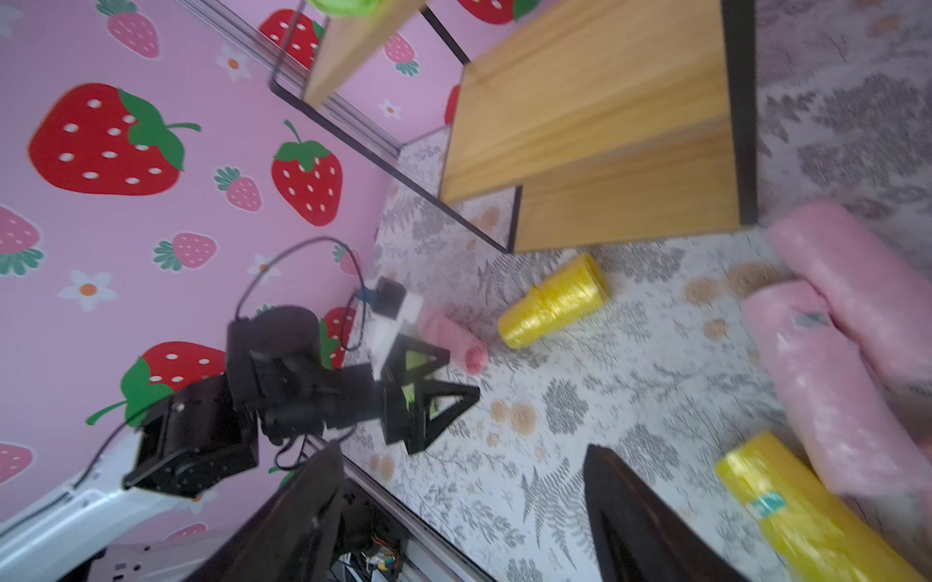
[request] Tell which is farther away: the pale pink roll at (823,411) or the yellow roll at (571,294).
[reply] the yellow roll
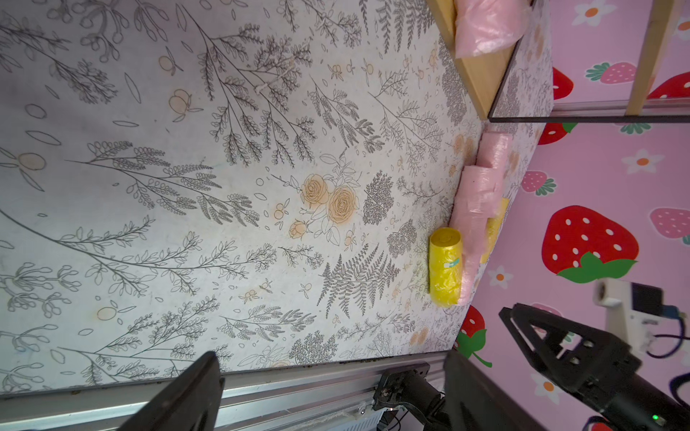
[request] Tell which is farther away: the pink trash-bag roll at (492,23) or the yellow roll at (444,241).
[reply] the yellow roll
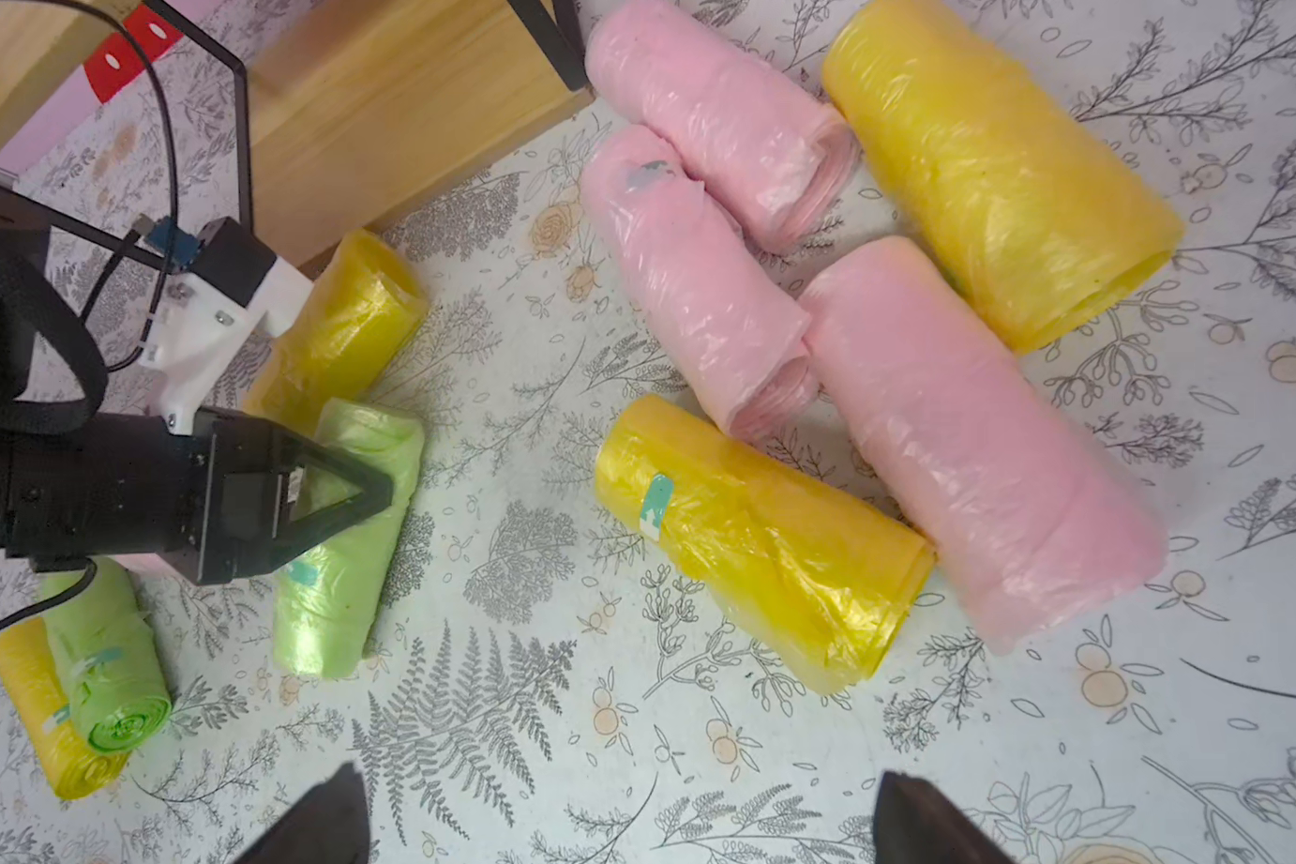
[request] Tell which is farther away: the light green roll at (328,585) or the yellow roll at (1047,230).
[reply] the light green roll
